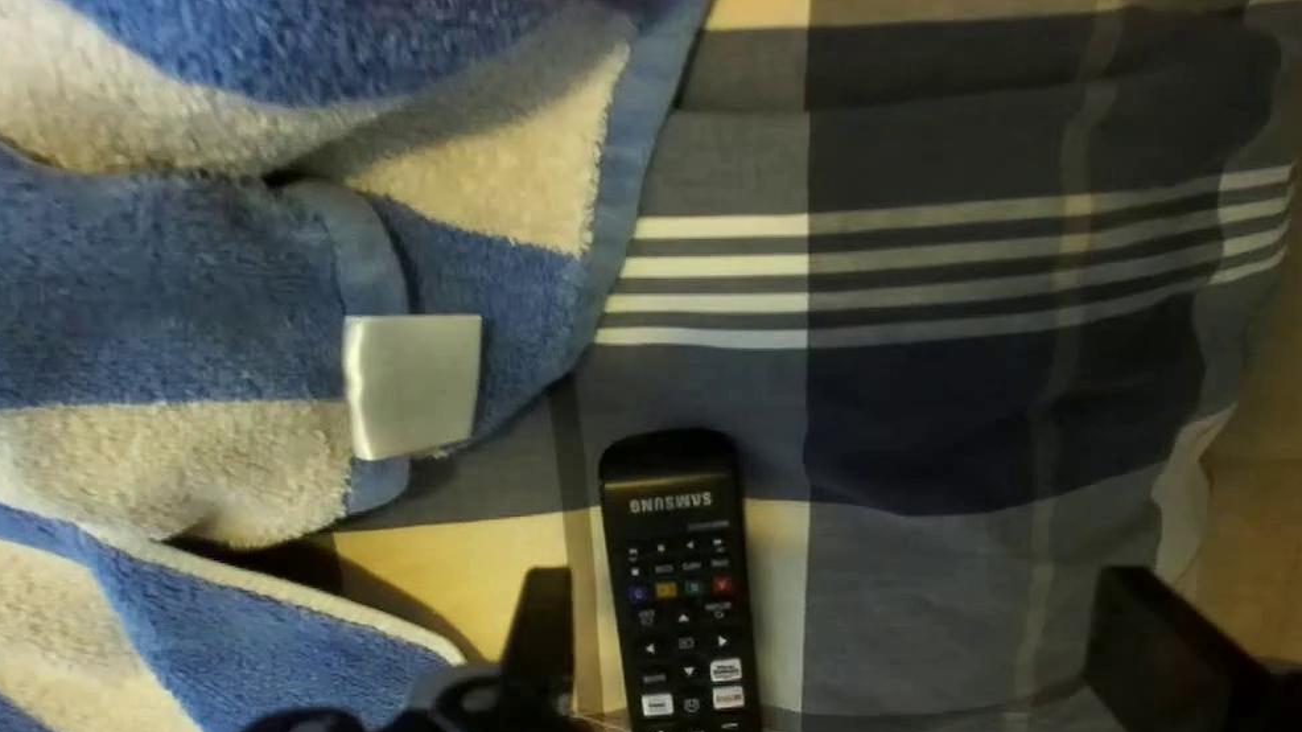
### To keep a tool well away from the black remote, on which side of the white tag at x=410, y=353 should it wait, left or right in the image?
Left

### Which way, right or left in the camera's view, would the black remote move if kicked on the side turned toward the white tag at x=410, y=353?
Right

